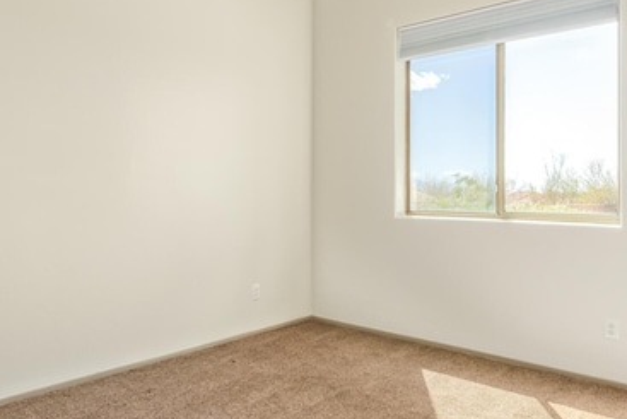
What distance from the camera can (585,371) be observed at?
3.25 meters

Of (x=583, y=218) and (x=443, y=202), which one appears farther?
(x=443, y=202)

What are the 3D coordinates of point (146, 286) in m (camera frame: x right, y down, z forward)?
(-1.08, 0.49, 3.24)

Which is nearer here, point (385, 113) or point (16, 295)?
point (16, 295)

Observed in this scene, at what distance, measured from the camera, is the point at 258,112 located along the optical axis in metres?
4.00

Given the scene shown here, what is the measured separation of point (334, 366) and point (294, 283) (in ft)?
3.69

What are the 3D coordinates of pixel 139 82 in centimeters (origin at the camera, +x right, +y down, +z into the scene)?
(-111, -80, 314)

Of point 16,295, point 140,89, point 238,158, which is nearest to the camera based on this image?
point 16,295

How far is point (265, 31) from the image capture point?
404 centimetres

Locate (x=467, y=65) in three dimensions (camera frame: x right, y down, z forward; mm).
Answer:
(1105, -1051, 3800)

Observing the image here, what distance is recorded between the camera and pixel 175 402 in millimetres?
2704

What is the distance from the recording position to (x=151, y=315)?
328 cm

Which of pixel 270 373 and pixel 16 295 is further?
pixel 270 373

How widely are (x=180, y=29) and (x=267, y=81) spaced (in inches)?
35.0

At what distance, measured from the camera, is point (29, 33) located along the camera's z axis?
2608 millimetres

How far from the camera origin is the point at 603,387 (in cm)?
316

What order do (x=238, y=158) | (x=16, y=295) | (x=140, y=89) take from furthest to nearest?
1. (x=238, y=158)
2. (x=140, y=89)
3. (x=16, y=295)

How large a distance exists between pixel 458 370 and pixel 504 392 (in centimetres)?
38

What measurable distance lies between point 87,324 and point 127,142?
111 centimetres

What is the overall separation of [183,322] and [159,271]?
0.42m

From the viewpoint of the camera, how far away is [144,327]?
3241mm

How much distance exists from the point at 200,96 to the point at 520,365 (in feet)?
9.10

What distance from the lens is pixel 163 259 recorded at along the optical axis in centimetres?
333
